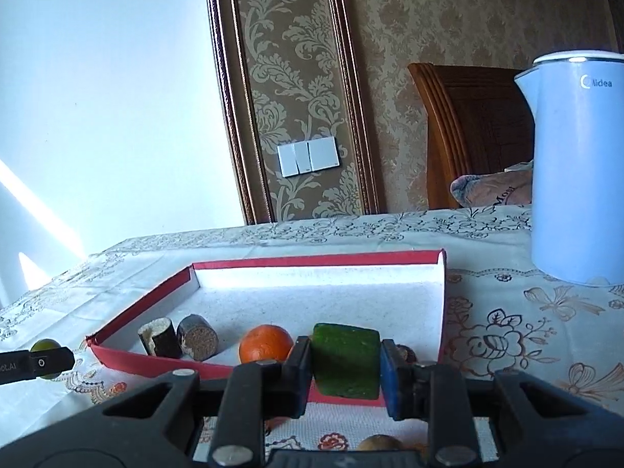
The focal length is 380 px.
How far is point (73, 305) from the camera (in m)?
0.487
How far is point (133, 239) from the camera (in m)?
0.853
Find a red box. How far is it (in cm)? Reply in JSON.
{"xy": [116, 357], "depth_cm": 29.3}
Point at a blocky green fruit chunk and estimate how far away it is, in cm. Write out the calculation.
Position in the image: (346, 365)
Endpoints: (344, 398), (346, 325)
Apparent size = √((346 − 344)² + (398 − 325)²) = 73 px
Physical size ≈ 2.7 cm
Distance = focal length × physical size / apparent size = 380 × 2.7 / 73 = 14.1 cm
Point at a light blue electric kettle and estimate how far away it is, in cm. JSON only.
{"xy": [596, 170], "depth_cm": 30.2}
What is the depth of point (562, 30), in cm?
155.6
